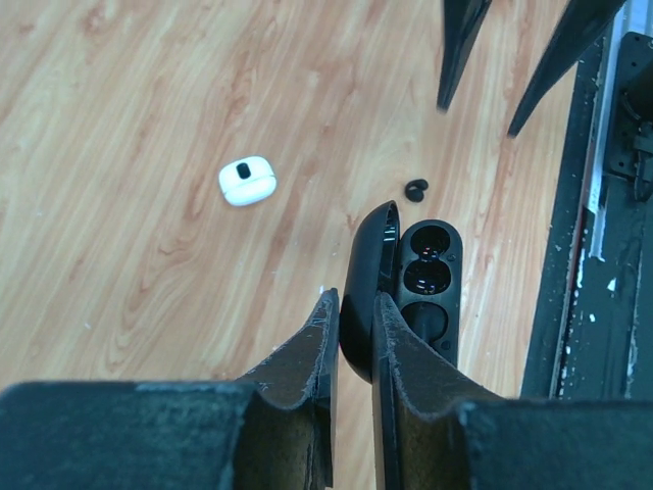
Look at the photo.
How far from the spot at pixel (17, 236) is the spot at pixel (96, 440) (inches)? Roughly 19.9 in in a straight line.
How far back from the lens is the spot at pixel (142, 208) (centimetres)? Its depth is about 45.9 cm.
